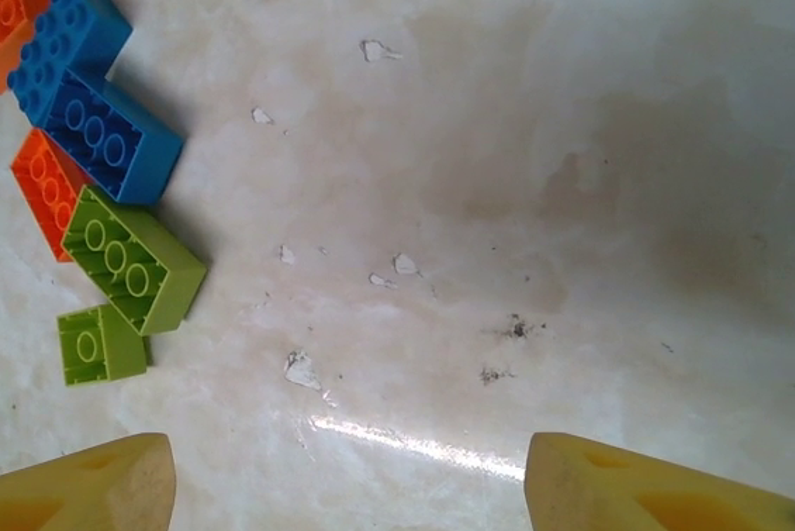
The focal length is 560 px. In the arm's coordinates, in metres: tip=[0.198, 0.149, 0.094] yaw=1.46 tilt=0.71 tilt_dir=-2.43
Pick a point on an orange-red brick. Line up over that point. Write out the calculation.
Orange-red brick: pixel (37, 182)
Going straight down, the gripper lands at: (499, 372)
Error right in the image ≈ -0.228 m
Error up in the image ≈ 0.072 m
Image right, in the arm's axes = (cos(yaw), sin(yaw)) = (cos(1.46), sin(1.46)) = (0.111, 0.994)
Image up, in the arm's axes = (-sin(yaw), cos(yaw)) = (-0.994, 0.111)
Move = error right * image right + error up * image up = -0.228 * (0.111, 0.994) + 0.072 * (-0.994, 0.111) = (-0.097, -0.219) m
New position = tip + move = (0.198, 0.149) + (-0.097, -0.219) = (0.101, -0.070) m
Distance to move = sqrt((-0.097)^2 + (-0.219)^2) = 0.240 m
Lined up to begin with (within 0.02 m)? 0.240 >= 0.02, so no
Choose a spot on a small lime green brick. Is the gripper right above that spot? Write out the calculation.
Small lime green brick: pixel (100, 341)
Going straight down, the gripper lands at: (499, 372)
Error right in the image ≈ -0.163 m
Error up in the image ≈ -0.001 m
Image right, in the arm's axes = (cos(yaw), sin(yaw)) = (cos(1.46), sin(1.46)) = (0.111, 0.994)
Image up, in the arm's axes = (-sin(yaw), cos(yaw)) = (-0.994, 0.111)
Move = error right * image right + error up * image up = -0.163 * (0.111, 0.994) + (-0.001) * (-0.994, 0.111) = (-0.017, -0.162) m
New position = tip + move = (0.198, 0.149) + (-0.017, -0.162) = (0.181, -0.013) m
Distance to move = sqrt((-0.017)^2 + (-0.162)^2) = 0.163 m
Lined up (within 0.02 m)? 0.163 >= 0.02, so no
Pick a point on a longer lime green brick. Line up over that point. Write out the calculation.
Longer lime green brick: pixel (132, 261)
Going straight down, the gripper lands at: (499, 372)
Error right in the image ≈ -0.140 m
Error up in the image ≈ 0.033 m
Image right, in the arm's axes = (cos(yaw), sin(yaw)) = (cos(1.46), sin(1.46)) = (0.111, 0.994)
Image up, in the arm's axes = (-sin(yaw), cos(yaw)) = (-0.994, 0.111)
Move = error right * image right + error up * image up = -0.140 * (0.111, 0.994) + 0.033 * (-0.994, 0.111) = (-0.048, -0.135) m
New position = tip + move = (0.198, 0.149) + (-0.048, -0.135) = (0.150, 0.014) m
Distance to move = sqrt((-0.048)^2 + (-0.135)^2) = 0.143 m
Lined up to begin with (within 0.02 m)? 0.143 >= 0.02, so no
